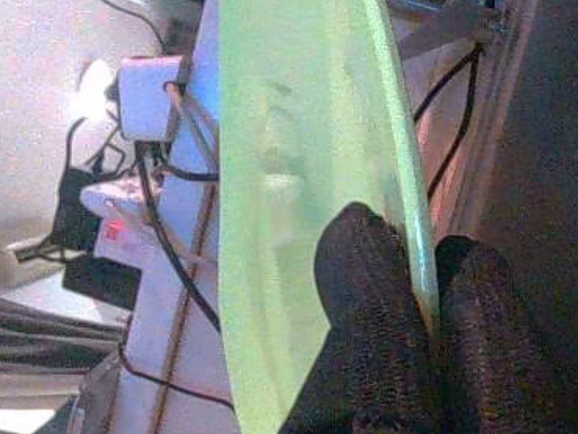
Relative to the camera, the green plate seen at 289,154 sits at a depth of 19.1 cm.
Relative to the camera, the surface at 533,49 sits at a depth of 44.3 cm.
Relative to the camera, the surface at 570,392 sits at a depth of 6.2 cm.
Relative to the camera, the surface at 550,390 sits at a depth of 6.2 cm.
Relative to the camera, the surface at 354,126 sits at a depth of 15.0 cm.
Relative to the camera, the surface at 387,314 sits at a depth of 7.4 cm.
